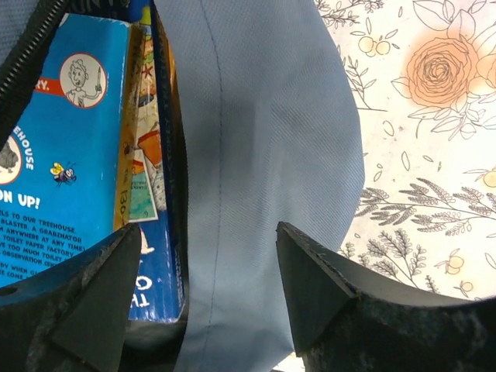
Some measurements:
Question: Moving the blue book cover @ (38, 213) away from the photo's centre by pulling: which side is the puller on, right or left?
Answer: left

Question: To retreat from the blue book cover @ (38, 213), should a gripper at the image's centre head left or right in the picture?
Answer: right

